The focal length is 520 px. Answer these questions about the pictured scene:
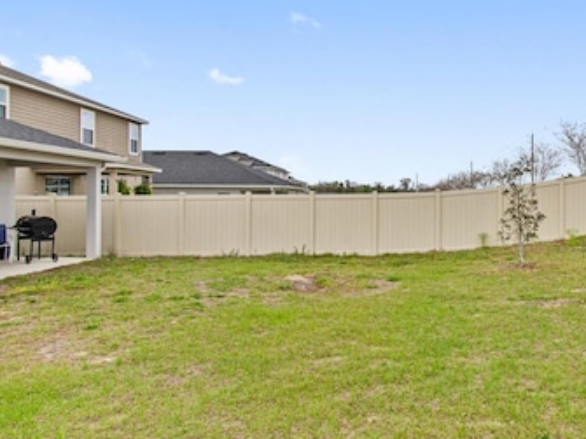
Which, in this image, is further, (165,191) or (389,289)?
(165,191)

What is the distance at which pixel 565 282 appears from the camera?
698cm

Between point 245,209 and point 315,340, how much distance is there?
8.37 meters

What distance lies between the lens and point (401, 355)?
427 centimetres

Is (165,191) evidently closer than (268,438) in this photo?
No

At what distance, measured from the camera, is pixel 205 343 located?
5.16 meters

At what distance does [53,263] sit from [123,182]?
9.22 metres

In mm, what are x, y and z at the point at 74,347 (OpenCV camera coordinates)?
(-1984, 1181, 5446)

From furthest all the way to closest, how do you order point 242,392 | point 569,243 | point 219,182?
point 219,182 → point 569,243 → point 242,392

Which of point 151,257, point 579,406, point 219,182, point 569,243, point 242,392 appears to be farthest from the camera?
point 219,182

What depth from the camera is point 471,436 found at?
2813 millimetres

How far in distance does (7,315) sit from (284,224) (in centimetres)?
671

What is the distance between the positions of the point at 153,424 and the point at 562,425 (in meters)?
2.44

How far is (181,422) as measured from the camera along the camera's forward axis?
3431 mm

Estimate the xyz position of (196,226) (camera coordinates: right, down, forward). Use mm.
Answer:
(-2232, 136, 13383)

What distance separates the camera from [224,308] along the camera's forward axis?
6.77 metres

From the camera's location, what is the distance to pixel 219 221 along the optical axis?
1326 centimetres

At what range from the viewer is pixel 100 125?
21.3 meters

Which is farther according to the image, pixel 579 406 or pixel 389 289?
pixel 389 289

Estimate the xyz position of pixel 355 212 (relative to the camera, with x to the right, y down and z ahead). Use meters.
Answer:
(1.60, -0.18, 12.59)

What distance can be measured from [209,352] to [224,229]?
8470 mm

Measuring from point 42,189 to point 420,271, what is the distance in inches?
587

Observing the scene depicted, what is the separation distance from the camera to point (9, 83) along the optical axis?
54.7ft
